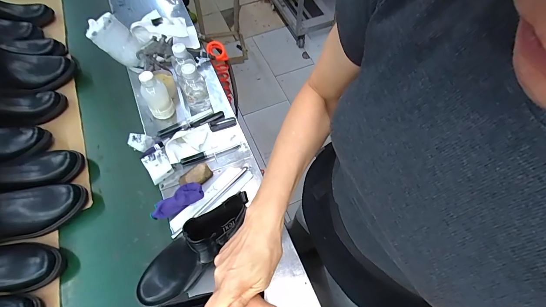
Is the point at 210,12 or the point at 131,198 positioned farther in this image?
the point at 210,12

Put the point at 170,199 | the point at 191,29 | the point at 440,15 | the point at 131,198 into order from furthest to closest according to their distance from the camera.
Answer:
the point at 191,29
the point at 131,198
the point at 170,199
the point at 440,15

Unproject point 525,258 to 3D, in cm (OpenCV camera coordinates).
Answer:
(15.2, 6.3, 16.4)

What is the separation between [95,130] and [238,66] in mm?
1250

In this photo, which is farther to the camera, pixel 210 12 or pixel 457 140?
pixel 210 12

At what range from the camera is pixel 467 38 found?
0.167 m

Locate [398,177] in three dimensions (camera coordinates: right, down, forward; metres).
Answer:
(0.103, 0.019, 0.223)

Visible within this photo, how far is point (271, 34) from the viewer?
2.028 m

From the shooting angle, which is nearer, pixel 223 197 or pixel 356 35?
pixel 356 35

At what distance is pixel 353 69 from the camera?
1.040ft

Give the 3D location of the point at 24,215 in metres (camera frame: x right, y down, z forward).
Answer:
(-0.532, 0.132, 0.584)

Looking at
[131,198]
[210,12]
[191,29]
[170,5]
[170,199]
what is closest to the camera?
[170,199]

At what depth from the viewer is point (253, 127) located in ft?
5.406

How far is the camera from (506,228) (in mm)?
171

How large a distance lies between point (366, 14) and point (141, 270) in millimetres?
630

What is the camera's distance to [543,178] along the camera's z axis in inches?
5.95

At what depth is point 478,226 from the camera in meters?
0.183

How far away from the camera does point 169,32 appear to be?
78.9cm

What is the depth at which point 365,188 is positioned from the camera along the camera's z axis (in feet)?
0.827

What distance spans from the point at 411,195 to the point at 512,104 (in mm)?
91

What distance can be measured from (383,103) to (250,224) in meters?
0.206

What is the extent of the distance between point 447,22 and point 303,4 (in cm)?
169.3

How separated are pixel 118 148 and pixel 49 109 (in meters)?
0.225
